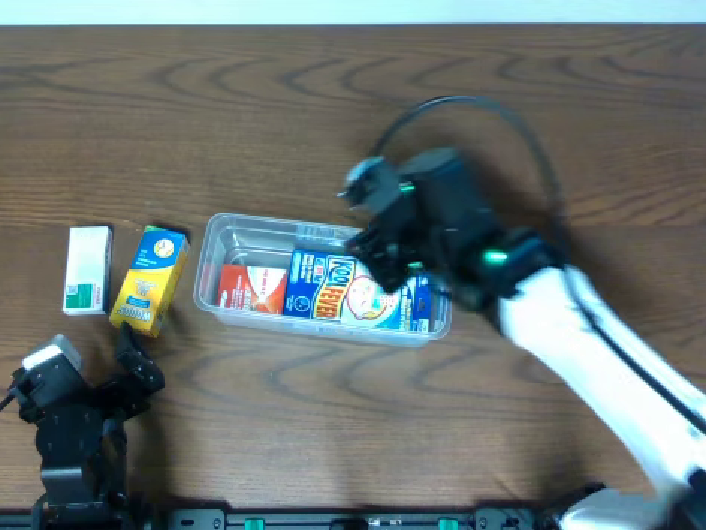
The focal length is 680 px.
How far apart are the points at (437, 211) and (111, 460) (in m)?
0.372
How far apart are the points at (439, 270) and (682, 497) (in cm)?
29.6
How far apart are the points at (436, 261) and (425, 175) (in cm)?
9.2
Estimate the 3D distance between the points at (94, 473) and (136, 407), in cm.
13.0
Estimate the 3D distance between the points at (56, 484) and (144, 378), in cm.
17.2
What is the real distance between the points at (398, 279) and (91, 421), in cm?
33.1
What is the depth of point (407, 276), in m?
0.720
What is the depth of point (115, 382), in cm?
69.4
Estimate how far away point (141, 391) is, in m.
0.733
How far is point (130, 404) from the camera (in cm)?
72.7
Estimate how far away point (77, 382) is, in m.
0.709
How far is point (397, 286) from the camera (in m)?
0.715
